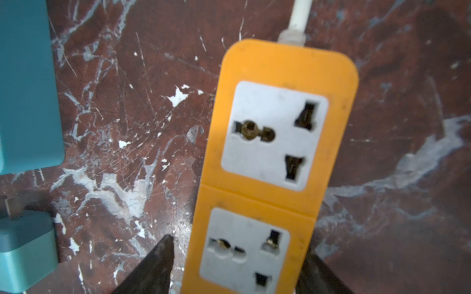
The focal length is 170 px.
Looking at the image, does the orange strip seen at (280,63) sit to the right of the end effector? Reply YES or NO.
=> YES
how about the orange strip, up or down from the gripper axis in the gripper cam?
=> up
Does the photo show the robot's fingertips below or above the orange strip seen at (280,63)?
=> below
